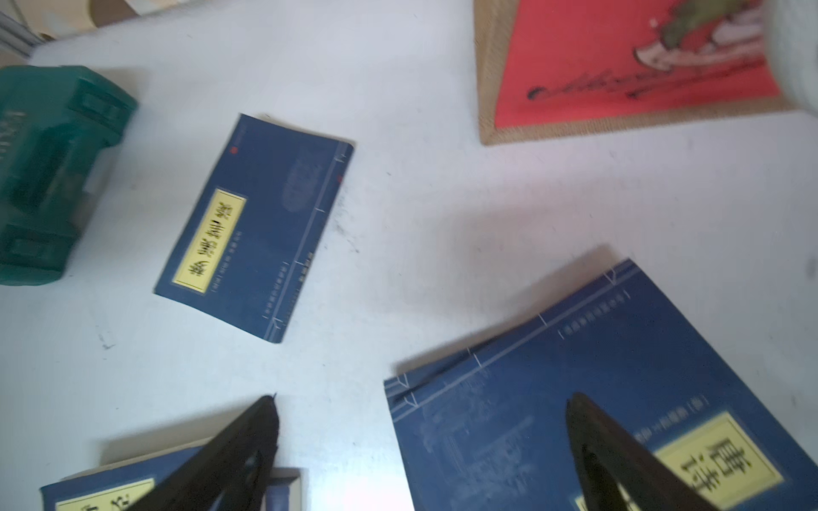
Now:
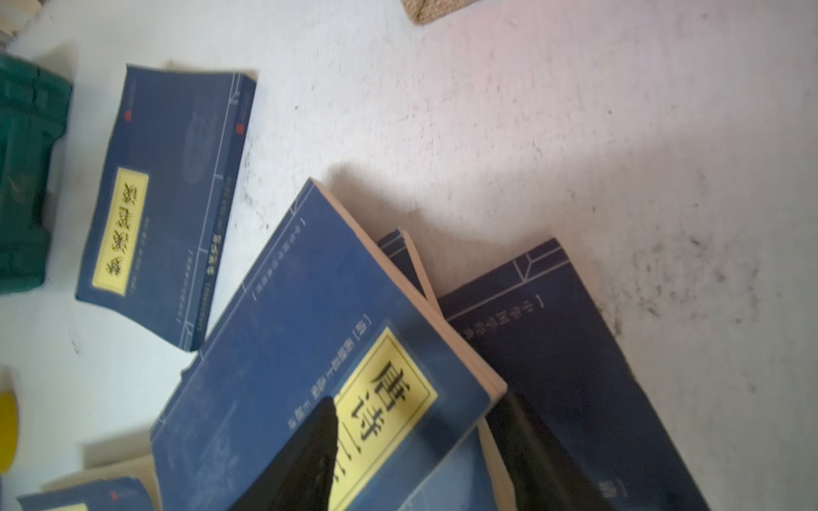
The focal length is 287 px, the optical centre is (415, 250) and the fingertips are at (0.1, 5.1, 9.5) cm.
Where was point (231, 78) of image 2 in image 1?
[337, 143]
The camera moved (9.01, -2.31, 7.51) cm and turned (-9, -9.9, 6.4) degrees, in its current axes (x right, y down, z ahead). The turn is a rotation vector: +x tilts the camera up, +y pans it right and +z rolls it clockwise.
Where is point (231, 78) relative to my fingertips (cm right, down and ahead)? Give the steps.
Match in image 1: (337, 143)
Lens distortion: small
Corrected for the turn = (337, 143) rotated by (9, 9.9, -6.4) degrees = (370, 100)
Shift in x = 370 - 231 = 139 px
Pixels from centre = 370 - 415 = -45 px
Depth = (focal length × move right - pixels from centre × move ahead) / shift = (287 × 9.01 - (-45) × 7.51) / 139 = (2585.87 - (-337.95)) / 139 = 2923.82 / 139 = 21.0 cm
Right of the camera ≈ -13.6 cm
Down from the camera ≈ -11.8 cm
Offset = (right, down, depth) - fingertips = (-13.6, -11.8, 21.0) - (0.1, 5.1, 9.5) = (-13.7, -16.9, 11.5) cm
Between the fingers? no
